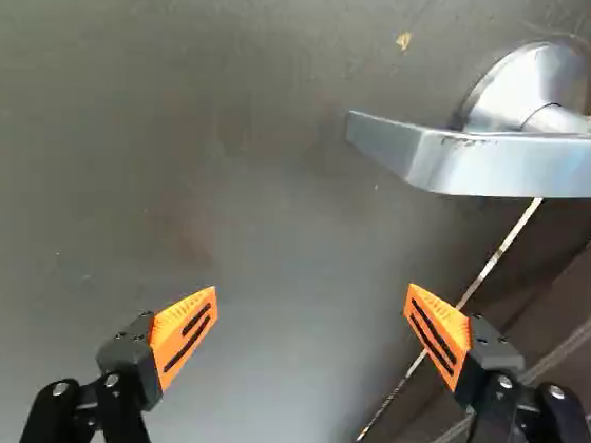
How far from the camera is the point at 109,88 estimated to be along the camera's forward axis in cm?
12.5

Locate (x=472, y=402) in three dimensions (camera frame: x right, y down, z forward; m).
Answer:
(0.080, 0.082, 0.104)

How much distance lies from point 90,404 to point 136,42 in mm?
157

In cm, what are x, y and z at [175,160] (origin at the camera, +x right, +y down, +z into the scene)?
(-6.7, -3.4, 14.5)

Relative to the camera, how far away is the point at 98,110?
0.422 ft

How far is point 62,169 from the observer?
13.7 centimetres

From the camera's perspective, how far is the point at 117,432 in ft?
0.271

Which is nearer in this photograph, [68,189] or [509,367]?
[509,367]

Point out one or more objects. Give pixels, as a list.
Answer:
- lever [488, 164]

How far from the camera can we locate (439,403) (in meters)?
0.285

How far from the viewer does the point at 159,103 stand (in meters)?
0.132

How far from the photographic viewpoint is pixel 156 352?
118 mm

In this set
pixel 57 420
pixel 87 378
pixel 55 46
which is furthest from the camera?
pixel 87 378

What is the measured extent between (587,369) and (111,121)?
1.131 feet

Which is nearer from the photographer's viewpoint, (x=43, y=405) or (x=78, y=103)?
(x=43, y=405)

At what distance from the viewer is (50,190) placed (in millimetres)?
140

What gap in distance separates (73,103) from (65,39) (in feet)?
0.087
